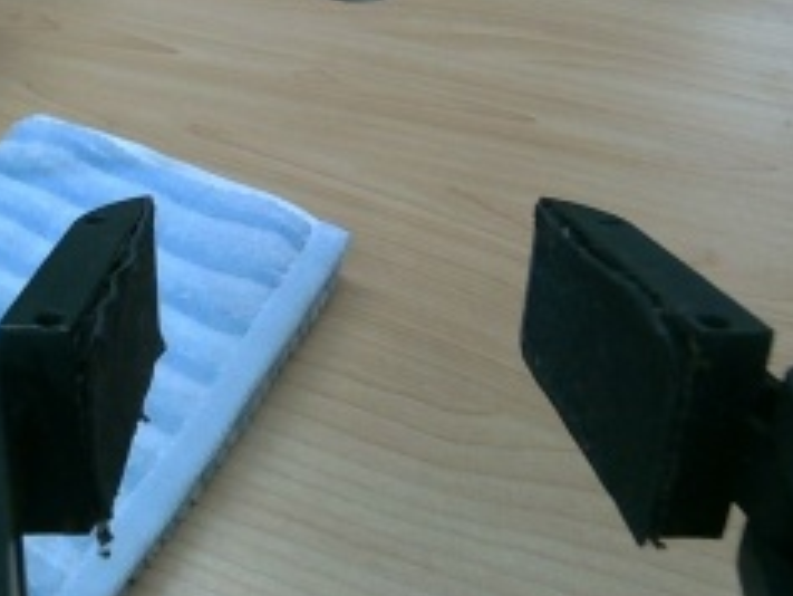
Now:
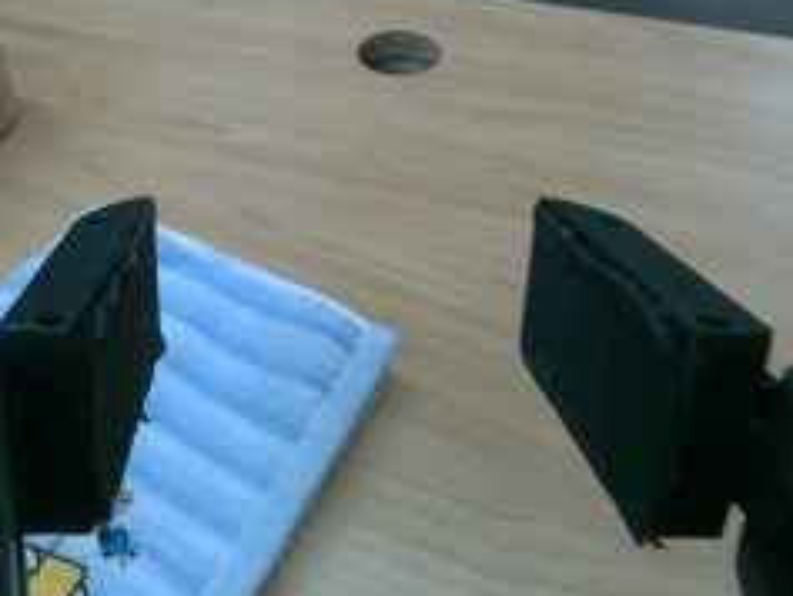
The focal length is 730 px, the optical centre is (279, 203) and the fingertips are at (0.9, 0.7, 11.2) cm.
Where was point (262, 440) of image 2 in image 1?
[206, 336]
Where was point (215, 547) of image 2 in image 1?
[154, 439]
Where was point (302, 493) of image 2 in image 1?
[247, 386]
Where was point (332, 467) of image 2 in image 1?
[279, 363]
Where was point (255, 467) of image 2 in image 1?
[198, 361]
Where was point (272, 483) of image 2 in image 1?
[215, 376]
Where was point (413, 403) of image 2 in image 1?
[364, 305]
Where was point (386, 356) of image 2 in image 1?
[337, 254]
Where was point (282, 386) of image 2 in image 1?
[228, 283]
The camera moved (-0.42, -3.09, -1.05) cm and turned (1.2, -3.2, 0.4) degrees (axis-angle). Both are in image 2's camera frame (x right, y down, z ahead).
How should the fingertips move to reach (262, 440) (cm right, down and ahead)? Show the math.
Match in image 1: (206, 336)
Lens distortion: small
Without the rotation = (206, 336) rotated by (-1.2, 3.2, -0.4) degrees = (248, 352)
Parallax in y = 352 − 440 = -88 px
Pixels from centre = 352 − 203 = 149 px
Depth = (focal length × move down − pixels from centre × move ahead) / parallax = (730 × (-3.09) − 149 × (-1.05)) / (-88) = (-2255.7 − (-156.45)) / (-88) = -2099.25 / (-88) = 23.9 cm
Right of the camera = (x − centre x) × depth / focal length = (262 − 279) × 23.9 / 730 = -0.6 cm
Down from the camera = (y − centre y) × depth / focal length = (440 − 203) × 23.9 / 730 = 7.8 cm
From the fingertips = (right, down, depth) − fingertips = (-0.6, 7.8, 23.9) − (0.9, 0.7, 11.2) = (-1.5, 7.1, 12.7) cm
Between the fingers? no
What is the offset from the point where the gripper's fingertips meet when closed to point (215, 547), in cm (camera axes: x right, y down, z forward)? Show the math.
Match in image 1: (154, 439)
Lens distortion: small
Without the rotation = (154, 439) rotated by (-1.2, 3.2, -0.4) degrees = (197, 455)
Parallax in y = 455 − 547 = -92 px
Pixels from centre = 455 − 203 = 252 px
Depth = (focal length × move down − pixels from centre × move ahead) / parallax = (730 × (-3.09) − 252 × (-1.05)) / (-92) = (-2255.7 − (-264.6)) / (-92) = -1991.1 / (-92) = 21.6 cm
Right of the camera = (x − centre x) × depth / focal length = (215 − 279) × 21.6 / 730 = -1.9 cm
Down from the camera = (y − centre y) × depth / focal length = (547 − 203) × 21.6 / 730 = 10.2 cm
From the fingertips = (right, down, depth) − fingertips = (-1.9, 10.2, 21.6) − (0.9, 0.7, 11.2) = (-2.8, 9.5, 10.4) cm
Between the fingers? no
